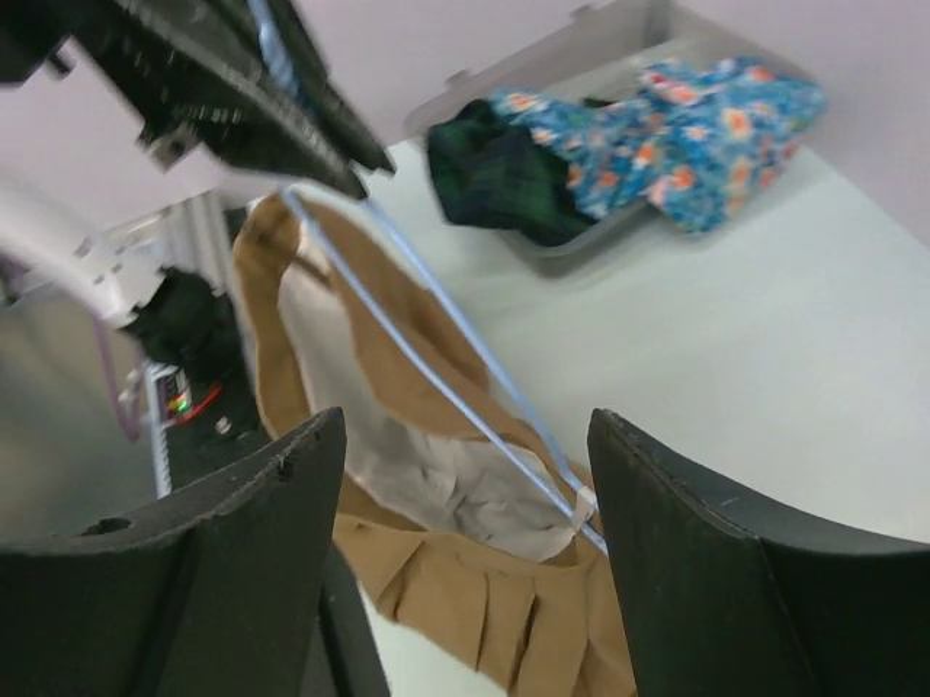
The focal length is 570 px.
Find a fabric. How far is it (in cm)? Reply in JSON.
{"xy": [496, 180], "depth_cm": 57.7}
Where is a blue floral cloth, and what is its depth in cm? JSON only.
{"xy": [699, 141], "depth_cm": 56.6}
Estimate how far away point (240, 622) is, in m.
0.082
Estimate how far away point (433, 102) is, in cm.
73.6
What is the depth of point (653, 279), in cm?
65.4
